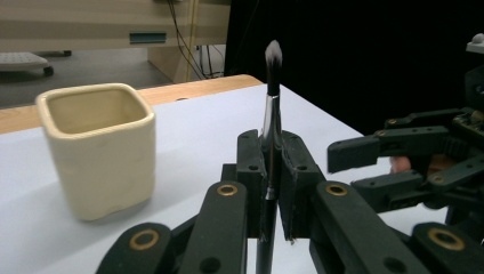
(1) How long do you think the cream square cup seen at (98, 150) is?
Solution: 12.4 centimetres or so.
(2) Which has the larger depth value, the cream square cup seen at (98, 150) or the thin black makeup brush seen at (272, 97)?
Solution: The cream square cup is further away.
